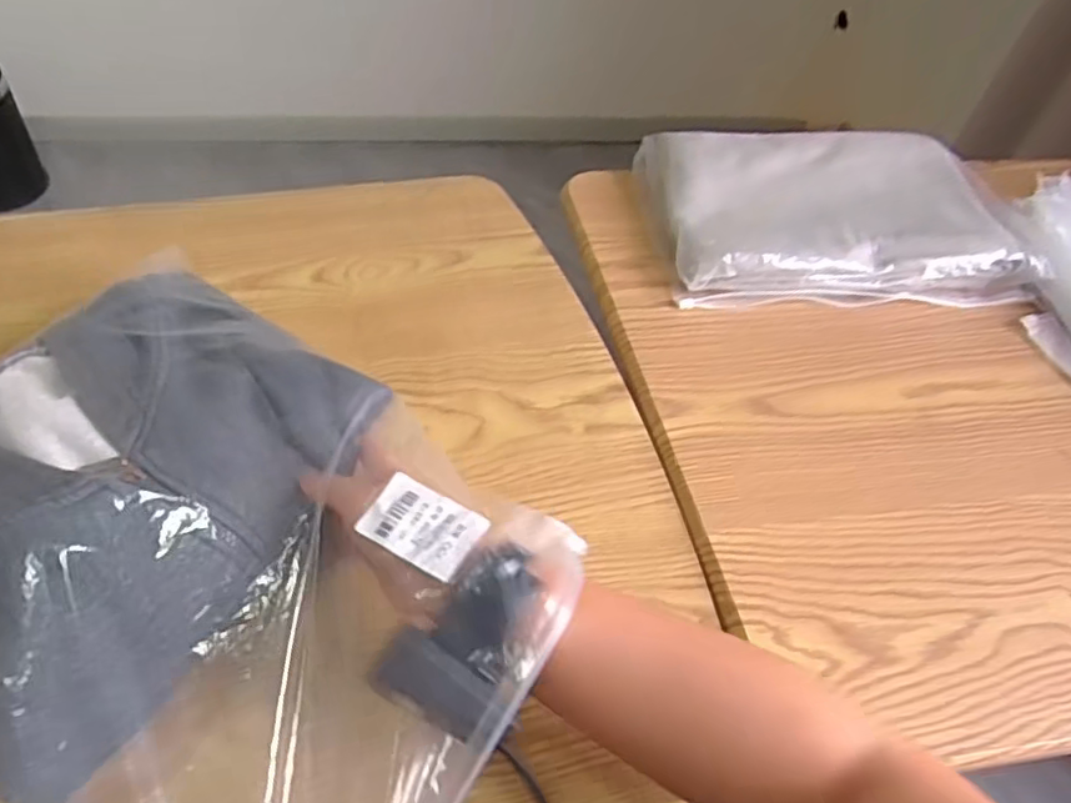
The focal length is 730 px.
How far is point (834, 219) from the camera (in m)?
0.65
